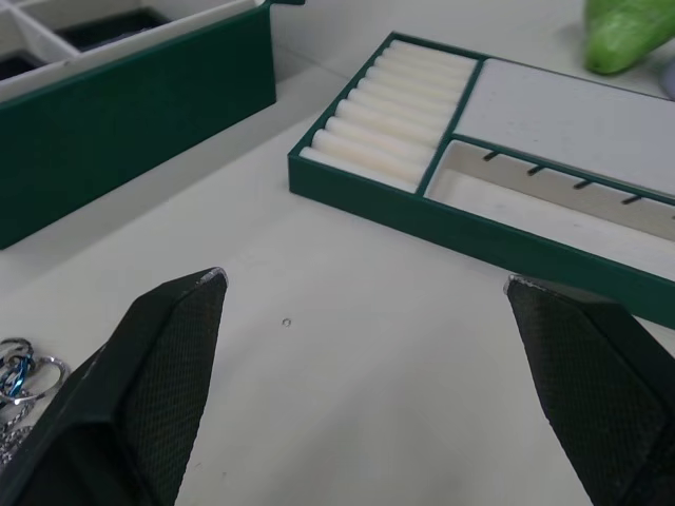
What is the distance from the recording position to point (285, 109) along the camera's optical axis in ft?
0.837

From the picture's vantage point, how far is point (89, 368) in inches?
2.43

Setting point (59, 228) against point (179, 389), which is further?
point (59, 228)

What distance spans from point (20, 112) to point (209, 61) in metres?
0.087

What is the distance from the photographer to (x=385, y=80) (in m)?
0.246

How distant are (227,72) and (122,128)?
6.2 cm

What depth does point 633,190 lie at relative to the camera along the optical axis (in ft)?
0.625

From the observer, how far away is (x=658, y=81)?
29.4 centimetres

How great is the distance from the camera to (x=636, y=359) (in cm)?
6.2

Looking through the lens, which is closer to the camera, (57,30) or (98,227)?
(98,227)

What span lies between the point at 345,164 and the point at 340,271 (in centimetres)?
5.4

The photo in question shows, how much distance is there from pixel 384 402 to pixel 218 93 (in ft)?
0.586

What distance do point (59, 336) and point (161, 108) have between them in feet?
0.377

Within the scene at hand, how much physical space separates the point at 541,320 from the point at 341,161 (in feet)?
0.444

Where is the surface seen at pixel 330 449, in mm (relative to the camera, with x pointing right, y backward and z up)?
(-2, -136, -64)

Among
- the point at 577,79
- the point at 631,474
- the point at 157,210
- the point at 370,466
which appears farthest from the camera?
the point at 577,79

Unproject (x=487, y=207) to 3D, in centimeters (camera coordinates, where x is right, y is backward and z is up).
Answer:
(7.7, -20.8, 2.5)

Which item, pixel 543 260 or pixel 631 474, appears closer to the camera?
pixel 631 474

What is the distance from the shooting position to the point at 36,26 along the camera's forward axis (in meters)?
0.230

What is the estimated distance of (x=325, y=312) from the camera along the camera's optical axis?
16.7 cm

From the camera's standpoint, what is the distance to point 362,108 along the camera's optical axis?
0.738ft

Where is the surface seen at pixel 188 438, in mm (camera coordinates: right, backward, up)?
(-27, -76, -34)

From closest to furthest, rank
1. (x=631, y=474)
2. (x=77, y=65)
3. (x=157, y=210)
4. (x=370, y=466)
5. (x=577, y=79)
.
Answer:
(x=631, y=474) < (x=370, y=466) < (x=77, y=65) < (x=157, y=210) < (x=577, y=79)
